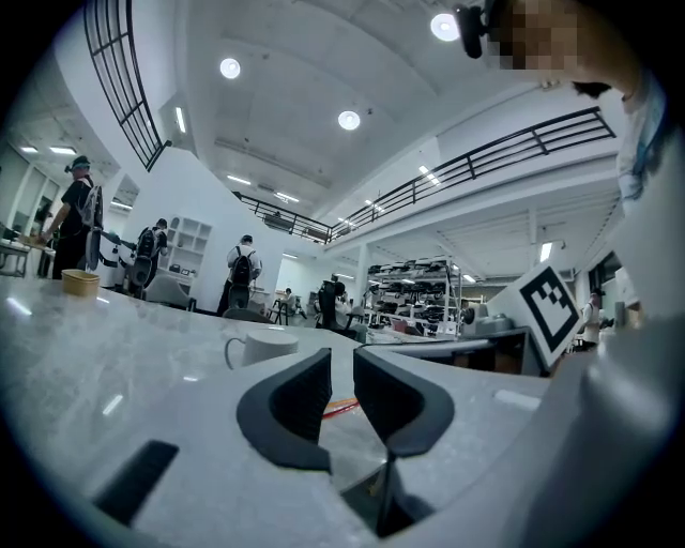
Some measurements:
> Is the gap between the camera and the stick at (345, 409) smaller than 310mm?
yes
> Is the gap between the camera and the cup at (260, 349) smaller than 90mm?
no
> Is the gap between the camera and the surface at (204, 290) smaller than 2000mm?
no
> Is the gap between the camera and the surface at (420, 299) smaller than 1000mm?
no
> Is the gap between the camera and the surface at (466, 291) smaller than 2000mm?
no
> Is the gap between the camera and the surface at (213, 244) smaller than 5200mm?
yes
